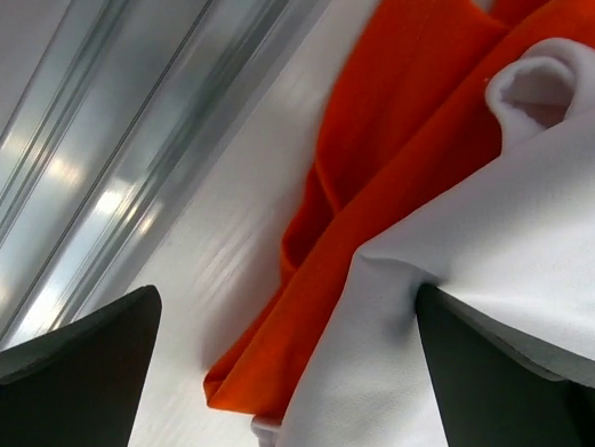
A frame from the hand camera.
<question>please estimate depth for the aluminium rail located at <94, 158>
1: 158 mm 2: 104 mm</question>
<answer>1: 158 mm</answer>
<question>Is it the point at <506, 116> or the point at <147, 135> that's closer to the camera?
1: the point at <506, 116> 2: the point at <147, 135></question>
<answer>1: the point at <506, 116></answer>
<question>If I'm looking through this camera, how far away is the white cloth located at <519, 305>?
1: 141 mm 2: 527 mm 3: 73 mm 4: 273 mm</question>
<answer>1: 141 mm</answer>
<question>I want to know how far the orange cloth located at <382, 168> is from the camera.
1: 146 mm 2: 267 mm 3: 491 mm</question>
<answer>1: 146 mm</answer>
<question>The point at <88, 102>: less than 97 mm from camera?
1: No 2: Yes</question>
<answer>1: No</answer>
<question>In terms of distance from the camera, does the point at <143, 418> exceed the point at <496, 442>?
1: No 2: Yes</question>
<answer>2: Yes</answer>
